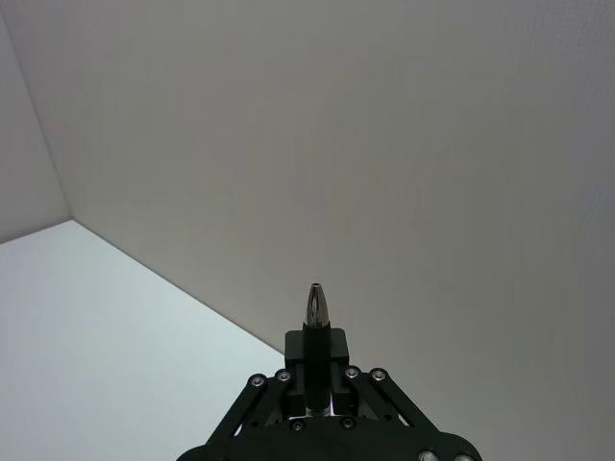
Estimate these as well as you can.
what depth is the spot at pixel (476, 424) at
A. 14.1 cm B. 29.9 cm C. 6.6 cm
B
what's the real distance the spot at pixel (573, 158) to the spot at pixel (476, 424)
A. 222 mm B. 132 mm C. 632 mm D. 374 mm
A
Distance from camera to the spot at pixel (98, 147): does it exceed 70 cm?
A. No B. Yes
A
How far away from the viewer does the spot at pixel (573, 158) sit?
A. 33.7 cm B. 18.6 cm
B
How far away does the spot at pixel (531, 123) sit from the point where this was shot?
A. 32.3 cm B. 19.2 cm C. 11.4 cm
B
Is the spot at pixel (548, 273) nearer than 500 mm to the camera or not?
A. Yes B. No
A
